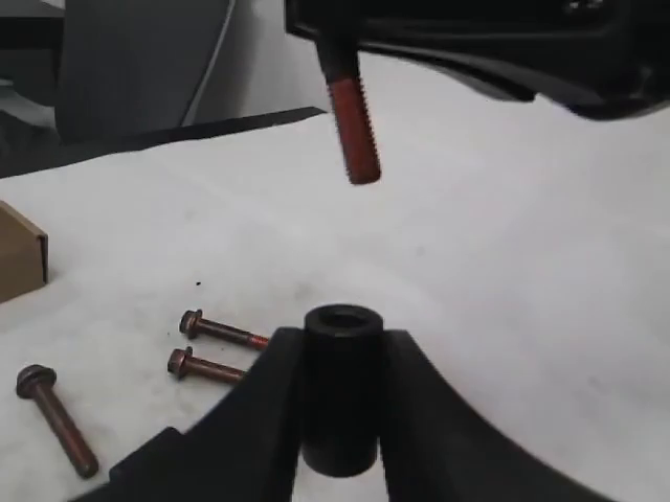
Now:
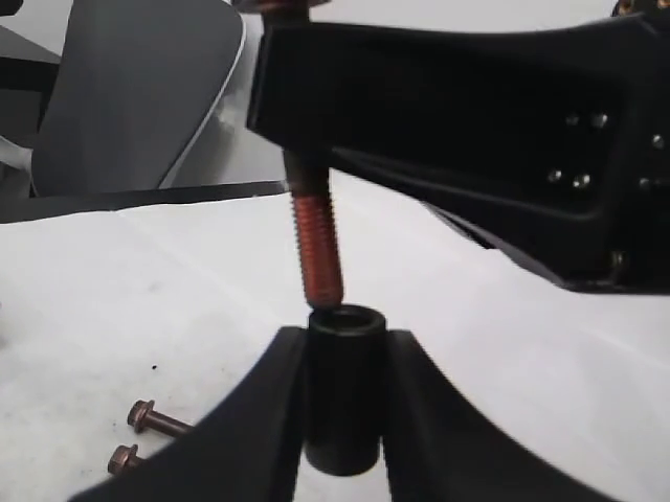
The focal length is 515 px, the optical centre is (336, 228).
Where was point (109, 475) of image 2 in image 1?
[169, 376]
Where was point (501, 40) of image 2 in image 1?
moved
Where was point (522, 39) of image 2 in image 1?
moved
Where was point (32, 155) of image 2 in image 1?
[55, 112]
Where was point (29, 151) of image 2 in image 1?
[51, 108]
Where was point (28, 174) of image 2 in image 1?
[54, 130]
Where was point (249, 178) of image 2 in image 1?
[268, 108]
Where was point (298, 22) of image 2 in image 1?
moved
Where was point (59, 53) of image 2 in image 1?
[61, 6]
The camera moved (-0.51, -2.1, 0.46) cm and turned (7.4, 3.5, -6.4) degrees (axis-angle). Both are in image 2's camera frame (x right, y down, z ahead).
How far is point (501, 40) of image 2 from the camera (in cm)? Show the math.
Match in image 1: it moved, so can't triangulate
Depth ≈ 9.5 cm
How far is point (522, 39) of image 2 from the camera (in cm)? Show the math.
Match in image 1: it moved, so can't triangulate
Depth ≈ 9.4 cm
